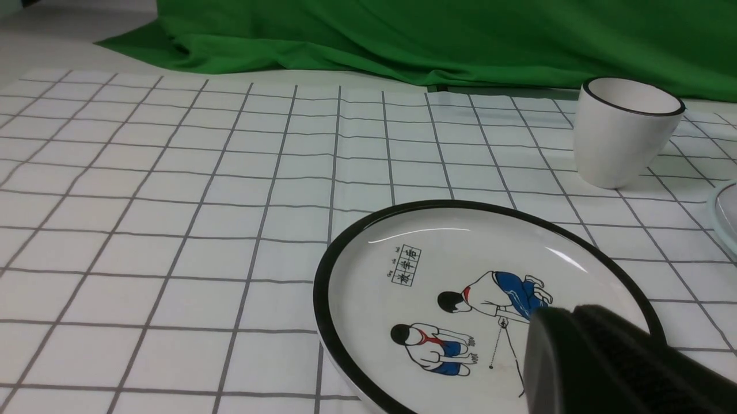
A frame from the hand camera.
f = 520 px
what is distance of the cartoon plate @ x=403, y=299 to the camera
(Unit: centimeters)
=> about 30.2 cm
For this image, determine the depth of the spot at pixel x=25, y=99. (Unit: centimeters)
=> about 48.6 cm
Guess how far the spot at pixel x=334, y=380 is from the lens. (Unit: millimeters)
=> about 259 mm
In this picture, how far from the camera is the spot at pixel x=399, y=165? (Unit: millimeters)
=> about 442 mm
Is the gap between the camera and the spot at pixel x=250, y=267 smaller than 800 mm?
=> yes
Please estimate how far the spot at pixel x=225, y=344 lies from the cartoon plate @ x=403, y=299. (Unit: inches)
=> about 4.0 in
